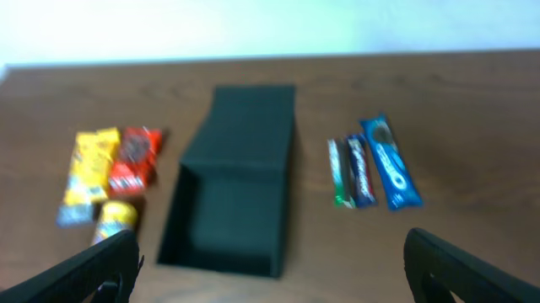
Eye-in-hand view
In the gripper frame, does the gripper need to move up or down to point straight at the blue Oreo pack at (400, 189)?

Down.

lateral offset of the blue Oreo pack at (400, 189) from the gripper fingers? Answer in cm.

Right by 22.5 cm.

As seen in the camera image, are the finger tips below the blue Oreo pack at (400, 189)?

Yes.

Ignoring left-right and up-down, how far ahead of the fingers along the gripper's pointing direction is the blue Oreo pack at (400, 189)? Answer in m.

0.326 m.

